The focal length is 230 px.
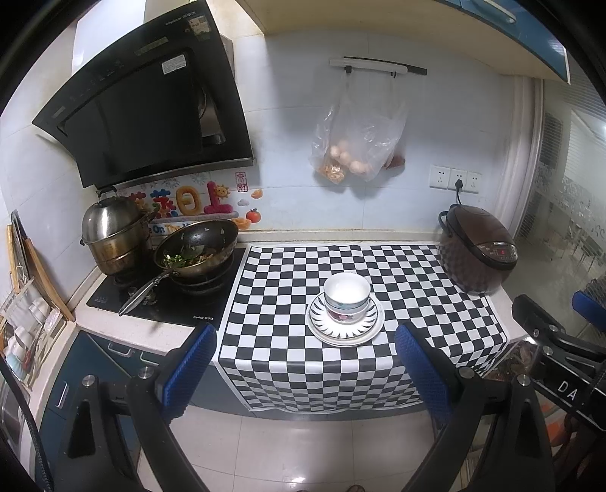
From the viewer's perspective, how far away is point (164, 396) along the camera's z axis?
0.06 m

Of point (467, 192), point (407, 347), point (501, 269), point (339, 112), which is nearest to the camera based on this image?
point (407, 347)

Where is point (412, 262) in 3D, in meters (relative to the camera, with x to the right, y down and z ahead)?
(0.393, 0.019, 0.774)

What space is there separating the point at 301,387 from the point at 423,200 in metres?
0.77

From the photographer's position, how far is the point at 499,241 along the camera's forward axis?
0.51 m

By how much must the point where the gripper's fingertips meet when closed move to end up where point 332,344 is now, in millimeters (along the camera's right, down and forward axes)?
(67, 164, 374)

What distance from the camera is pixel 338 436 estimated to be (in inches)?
34.70

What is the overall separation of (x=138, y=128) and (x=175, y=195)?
1.249 feet

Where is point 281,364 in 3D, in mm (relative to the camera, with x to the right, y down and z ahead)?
(-50, 247, 496)

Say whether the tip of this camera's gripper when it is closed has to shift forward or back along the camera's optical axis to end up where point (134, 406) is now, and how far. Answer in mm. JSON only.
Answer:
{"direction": "back", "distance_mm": 80}

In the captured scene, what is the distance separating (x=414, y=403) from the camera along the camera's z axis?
0.65 m

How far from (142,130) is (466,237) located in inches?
38.78

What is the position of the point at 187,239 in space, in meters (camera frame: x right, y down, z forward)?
(-0.429, -0.068, 0.782)

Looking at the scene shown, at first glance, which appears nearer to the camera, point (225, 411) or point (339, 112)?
point (339, 112)

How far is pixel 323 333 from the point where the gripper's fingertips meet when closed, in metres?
0.42

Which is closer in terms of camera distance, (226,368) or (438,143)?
(226,368)

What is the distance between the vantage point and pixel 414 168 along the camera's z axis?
0.72m

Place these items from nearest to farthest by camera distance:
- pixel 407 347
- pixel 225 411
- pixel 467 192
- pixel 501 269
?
1. pixel 407 347
2. pixel 501 269
3. pixel 467 192
4. pixel 225 411

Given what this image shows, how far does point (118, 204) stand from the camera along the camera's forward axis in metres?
0.63

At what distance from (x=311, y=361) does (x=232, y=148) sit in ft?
2.09

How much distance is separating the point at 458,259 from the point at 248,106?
826mm

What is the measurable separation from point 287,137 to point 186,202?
48.3 cm

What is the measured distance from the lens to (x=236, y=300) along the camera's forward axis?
666mm

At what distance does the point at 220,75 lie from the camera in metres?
0.41

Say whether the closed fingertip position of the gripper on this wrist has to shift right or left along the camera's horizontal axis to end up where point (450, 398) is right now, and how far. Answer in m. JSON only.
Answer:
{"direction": "right", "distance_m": 0.053}

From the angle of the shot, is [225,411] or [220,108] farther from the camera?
[225,411]

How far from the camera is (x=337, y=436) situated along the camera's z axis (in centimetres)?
88.1
